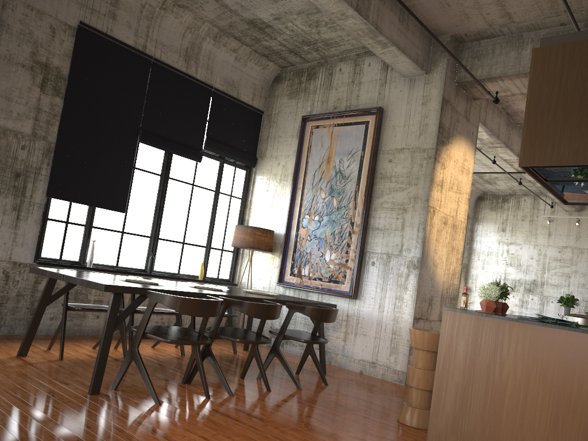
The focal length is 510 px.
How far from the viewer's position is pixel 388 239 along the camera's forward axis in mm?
7846

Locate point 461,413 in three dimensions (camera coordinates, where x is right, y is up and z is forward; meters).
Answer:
(1.37, -1.45, 4.17)

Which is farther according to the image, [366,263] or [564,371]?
[366,263]

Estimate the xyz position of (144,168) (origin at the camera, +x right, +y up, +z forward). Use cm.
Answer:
(-241, 110, 819)

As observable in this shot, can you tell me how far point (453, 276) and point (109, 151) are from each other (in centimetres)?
576

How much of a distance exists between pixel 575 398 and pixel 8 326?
6520mm

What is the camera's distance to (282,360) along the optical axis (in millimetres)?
6189

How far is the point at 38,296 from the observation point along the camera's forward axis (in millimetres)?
6950

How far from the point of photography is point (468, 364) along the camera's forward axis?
13.8 feet

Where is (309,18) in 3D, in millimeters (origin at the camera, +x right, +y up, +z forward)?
(235, 3370, 7860)

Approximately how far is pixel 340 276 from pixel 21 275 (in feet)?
15.2

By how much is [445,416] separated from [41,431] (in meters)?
3.11

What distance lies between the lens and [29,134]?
673cm

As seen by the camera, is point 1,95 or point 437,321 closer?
point 1,95

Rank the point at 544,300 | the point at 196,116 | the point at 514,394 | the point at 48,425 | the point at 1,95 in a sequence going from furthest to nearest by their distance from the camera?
1. the point at 544,300
2. the point at 196,116
3. the point at 1,95
4. the point at 514,394
5. the point at 48,425

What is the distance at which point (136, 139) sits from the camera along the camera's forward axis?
795 centimetres

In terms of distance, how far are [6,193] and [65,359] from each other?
2.37 m

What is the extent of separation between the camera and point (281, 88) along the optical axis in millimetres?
9846

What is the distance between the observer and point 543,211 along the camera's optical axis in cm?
1700

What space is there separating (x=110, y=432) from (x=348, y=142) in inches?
241

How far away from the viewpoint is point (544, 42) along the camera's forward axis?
4.29 metres

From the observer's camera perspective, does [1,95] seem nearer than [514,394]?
No

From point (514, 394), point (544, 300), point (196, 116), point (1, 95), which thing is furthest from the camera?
point (544, 300)
